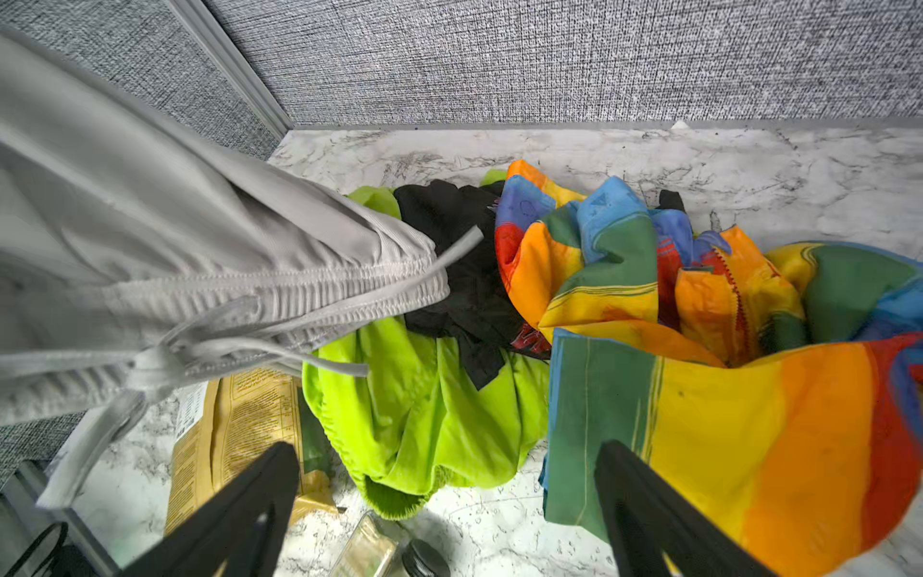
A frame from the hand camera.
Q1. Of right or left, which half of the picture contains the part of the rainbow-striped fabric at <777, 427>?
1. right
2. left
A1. 1

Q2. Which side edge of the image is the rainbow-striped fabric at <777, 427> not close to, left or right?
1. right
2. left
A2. 2

